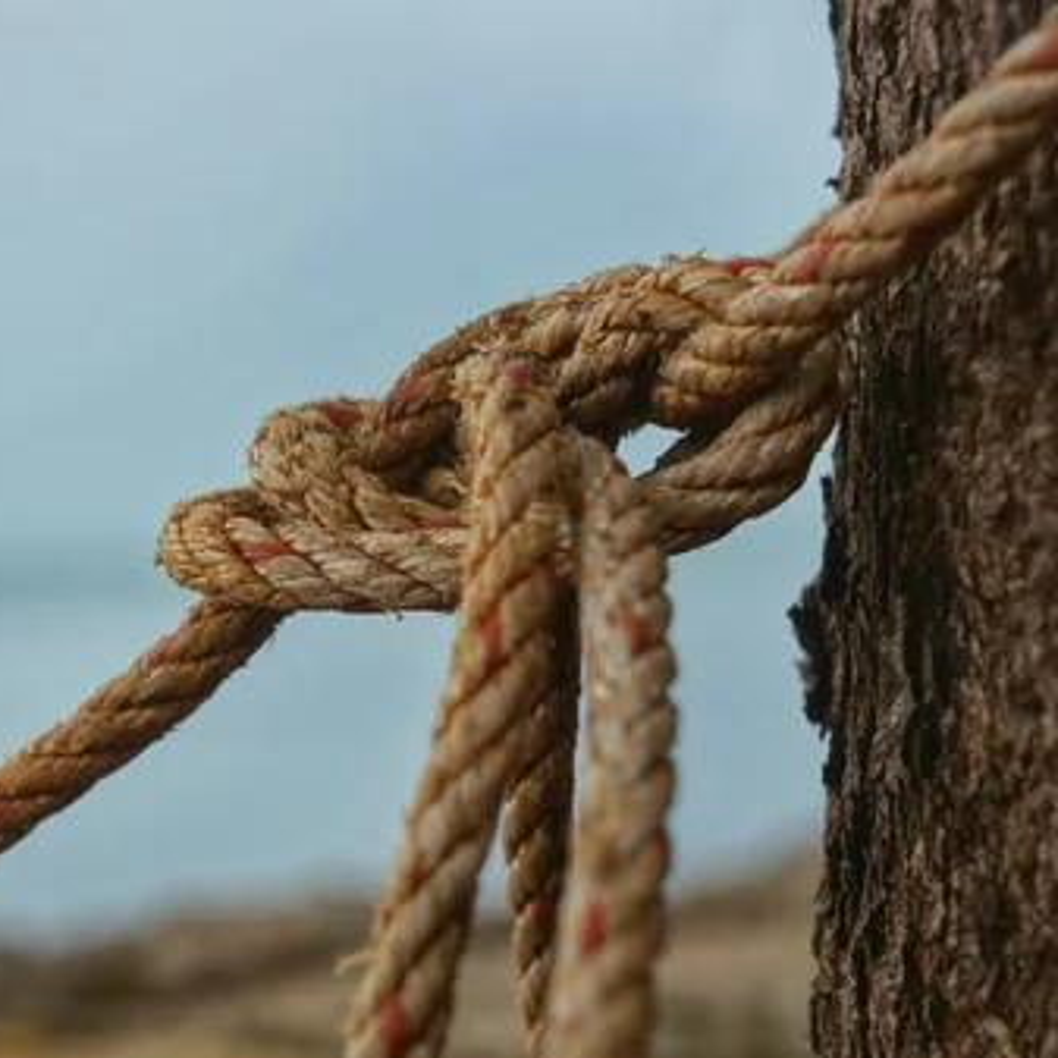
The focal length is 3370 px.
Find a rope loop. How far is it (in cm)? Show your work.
Position in the image: (604, 384)
Opposite edges: (158, 560), (830, 334)
Apparent span = √((830 - 158)² + (560 - 334)²) = 709 px
Real span ≈ 14.0 cm
Depth = focal length × real span / apparent span = 3370 × 14.0 / 709 = 66.5 cm
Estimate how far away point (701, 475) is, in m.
0.64
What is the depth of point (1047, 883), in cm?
63.3
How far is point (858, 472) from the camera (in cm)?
67.8
